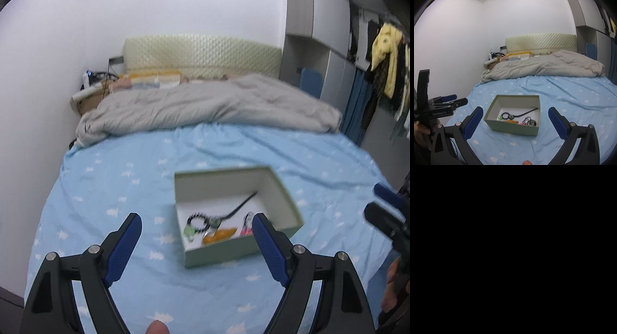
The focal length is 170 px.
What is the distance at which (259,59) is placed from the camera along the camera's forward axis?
1545mm

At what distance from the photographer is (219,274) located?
0.294 m

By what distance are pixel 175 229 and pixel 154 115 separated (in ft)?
1.690

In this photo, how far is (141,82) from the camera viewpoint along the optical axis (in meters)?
1.231

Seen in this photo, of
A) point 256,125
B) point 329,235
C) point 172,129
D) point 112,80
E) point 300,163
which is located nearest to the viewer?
point 329,235

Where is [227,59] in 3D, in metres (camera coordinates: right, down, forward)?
(0.248, -1.142, 1.515)

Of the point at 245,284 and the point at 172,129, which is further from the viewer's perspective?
the point at 172,129

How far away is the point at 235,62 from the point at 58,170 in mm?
1940

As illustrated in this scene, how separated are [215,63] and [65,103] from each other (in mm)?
1496

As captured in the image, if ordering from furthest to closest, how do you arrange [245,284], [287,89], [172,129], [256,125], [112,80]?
1. [112,80]
2. [287,89]
3. [256,125]
4. [172,129]
5. [245,284]

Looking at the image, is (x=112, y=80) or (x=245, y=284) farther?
(x=112, y=80)

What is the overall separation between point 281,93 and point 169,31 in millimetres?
1275

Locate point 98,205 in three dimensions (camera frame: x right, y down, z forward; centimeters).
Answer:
(-29.7, 10.7, 39.2)

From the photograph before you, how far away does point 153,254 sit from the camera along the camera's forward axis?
0.316 metres

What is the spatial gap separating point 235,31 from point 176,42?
26.72 inches

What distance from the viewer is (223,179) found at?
0.402m

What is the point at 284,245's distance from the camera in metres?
0.077

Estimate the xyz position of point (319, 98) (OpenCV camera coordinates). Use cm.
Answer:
(135.5, -80.0, 152.6)

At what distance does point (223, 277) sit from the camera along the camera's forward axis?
0.948 feet

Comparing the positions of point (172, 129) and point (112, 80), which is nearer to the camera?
point (172, 129)

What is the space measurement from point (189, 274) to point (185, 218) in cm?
14.2

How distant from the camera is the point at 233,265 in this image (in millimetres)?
310

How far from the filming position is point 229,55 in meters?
1.495
